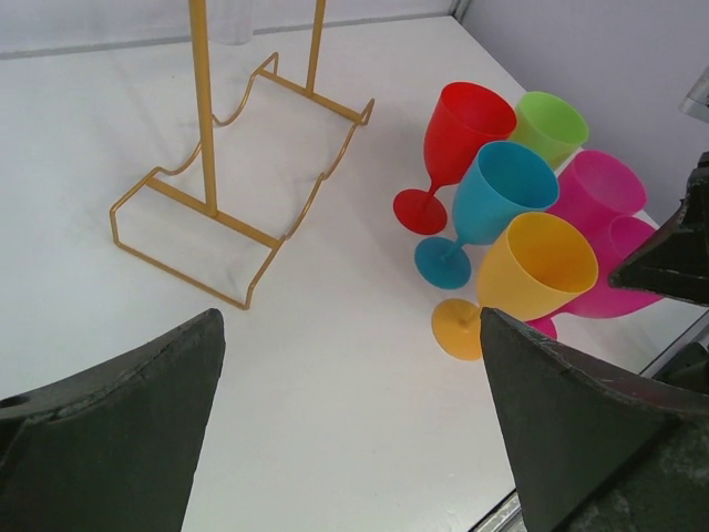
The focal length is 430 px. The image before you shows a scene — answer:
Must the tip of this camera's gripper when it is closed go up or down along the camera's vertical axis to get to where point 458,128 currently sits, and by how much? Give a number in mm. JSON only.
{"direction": "up", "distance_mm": 153}

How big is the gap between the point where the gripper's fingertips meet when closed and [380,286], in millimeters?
341

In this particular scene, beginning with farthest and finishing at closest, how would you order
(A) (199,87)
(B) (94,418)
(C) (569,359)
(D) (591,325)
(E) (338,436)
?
(D) (591,325), (E) (338,436), (A) (199,87), (C) (569,359), (B) (94,418)

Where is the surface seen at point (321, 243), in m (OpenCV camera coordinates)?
(-0.042, -0.027, 0.500)

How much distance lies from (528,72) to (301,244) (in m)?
0.638

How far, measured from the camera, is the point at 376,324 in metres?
0.463

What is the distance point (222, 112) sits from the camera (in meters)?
0.566

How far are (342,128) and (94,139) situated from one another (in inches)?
12.23

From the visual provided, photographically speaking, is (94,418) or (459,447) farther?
(459,447)

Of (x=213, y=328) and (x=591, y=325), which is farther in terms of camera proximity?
(x=591, y=325)

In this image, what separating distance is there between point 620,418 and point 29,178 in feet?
1.799

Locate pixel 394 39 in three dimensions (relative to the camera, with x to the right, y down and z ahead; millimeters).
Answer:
(67, -412, 775)

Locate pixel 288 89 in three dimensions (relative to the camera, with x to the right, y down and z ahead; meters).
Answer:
(-0.101, -0.259, 0.626)

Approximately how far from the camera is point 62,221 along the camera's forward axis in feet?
1.407

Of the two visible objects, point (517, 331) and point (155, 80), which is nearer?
point (517, 331)

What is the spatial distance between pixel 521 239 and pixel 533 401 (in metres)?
0.314

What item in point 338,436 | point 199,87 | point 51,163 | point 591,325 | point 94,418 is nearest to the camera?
point 94,418

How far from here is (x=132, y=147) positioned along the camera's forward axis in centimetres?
49.8

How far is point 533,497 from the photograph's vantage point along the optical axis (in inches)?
4.20

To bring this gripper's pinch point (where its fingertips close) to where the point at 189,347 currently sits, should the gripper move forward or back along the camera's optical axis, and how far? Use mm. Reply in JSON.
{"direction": "back", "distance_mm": 31}

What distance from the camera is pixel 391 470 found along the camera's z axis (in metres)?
0.390

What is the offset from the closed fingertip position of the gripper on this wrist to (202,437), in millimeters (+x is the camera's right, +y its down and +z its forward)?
(-44, 32, -22)

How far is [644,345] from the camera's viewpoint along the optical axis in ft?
1.805

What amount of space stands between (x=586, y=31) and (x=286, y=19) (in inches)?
20.17

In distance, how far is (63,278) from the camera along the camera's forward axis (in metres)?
0.400

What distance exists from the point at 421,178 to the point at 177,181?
31.6 centimetres

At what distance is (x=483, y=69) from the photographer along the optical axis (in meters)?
0.804
